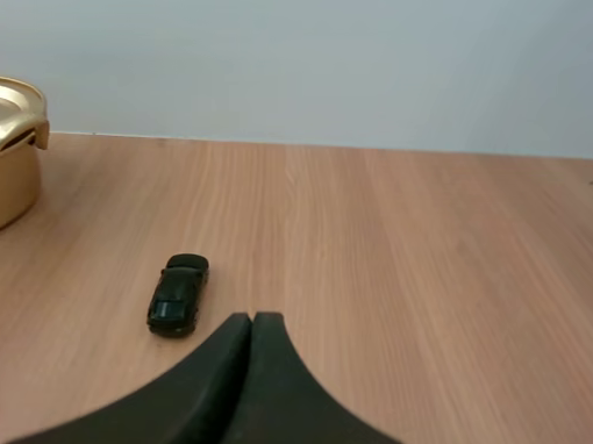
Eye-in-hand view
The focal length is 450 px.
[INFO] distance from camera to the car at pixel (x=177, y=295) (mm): 269
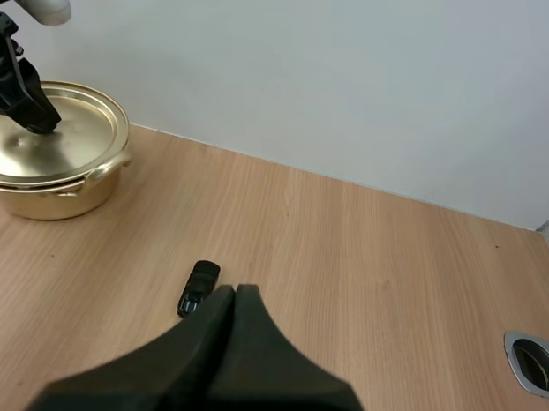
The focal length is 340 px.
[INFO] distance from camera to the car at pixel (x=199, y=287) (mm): 335
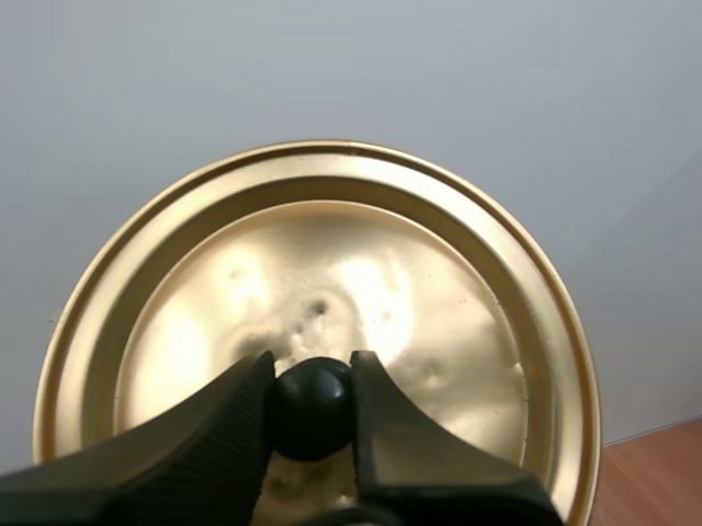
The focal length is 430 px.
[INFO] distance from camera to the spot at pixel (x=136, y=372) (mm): 143
